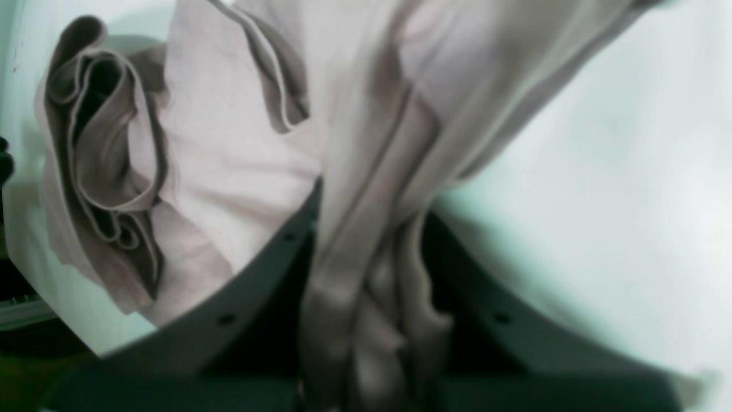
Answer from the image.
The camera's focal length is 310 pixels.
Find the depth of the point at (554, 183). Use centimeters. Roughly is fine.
Around 11cm.
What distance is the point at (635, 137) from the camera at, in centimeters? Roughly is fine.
Around 10cm.
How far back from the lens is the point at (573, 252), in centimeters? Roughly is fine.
Close to 11cm.
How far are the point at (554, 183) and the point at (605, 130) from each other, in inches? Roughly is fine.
Around 1in.
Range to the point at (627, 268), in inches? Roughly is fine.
Roughly 4in from the viewpoint.
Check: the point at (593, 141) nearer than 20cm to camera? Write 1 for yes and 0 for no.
1
